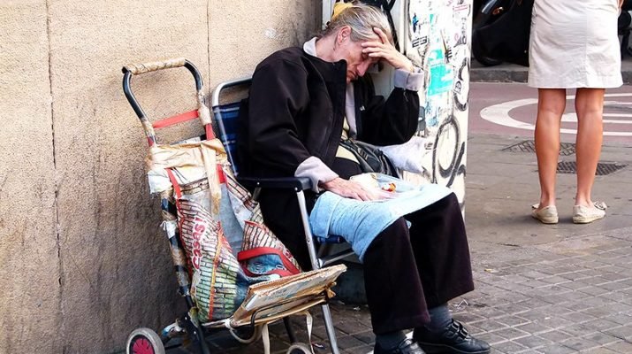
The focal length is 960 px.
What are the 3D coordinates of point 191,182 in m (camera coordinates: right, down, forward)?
(-0.45, 0.02, 3.42)

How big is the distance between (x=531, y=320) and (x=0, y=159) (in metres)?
2.28

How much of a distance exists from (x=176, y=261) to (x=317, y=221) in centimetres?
53

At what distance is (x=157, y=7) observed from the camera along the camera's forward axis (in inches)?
143

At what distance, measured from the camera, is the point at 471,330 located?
13.2ft

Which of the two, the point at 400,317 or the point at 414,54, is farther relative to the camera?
the point at 414,54

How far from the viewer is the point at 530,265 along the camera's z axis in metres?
4.89

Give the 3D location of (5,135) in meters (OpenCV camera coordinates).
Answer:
(-1.06, -0.14, 3.25)

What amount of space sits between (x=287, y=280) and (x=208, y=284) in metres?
0.29

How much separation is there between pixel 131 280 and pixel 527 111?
24.9ft

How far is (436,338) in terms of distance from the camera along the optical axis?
370cm

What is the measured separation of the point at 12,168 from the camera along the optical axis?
3297 millimetres

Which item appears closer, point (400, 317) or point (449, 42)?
point (400, 317)

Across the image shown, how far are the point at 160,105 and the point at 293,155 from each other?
59cm

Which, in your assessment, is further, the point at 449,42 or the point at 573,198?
the point at 573,198

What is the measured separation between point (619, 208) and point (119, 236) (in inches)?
139

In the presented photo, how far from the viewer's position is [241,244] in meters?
3.60

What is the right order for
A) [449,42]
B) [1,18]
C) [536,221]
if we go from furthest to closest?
[536,221] > [449,42] > [1,18]

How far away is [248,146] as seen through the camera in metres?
3.61

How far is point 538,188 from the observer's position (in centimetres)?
667

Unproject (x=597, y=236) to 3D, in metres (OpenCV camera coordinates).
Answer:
(1.58, 0.34, 5.38)

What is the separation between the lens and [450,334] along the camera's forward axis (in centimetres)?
369

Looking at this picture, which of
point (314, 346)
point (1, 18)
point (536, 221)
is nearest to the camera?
point (1, 18)
